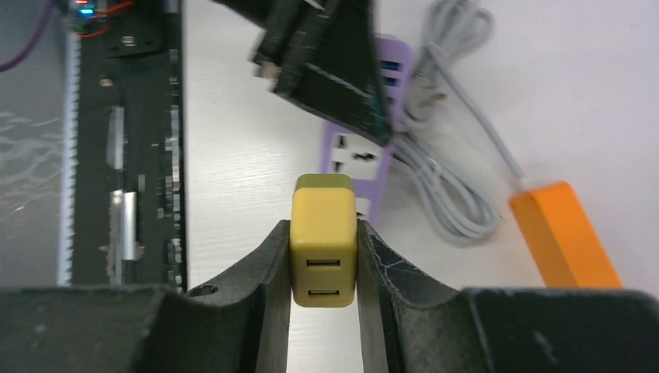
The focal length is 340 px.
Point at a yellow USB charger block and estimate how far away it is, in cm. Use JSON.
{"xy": [324, 221], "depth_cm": 12.8}
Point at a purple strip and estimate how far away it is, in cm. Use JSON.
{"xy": [351, 151], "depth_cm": 22.7}
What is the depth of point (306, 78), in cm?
18.8
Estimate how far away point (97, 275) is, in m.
0.33
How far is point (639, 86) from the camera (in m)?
0.33
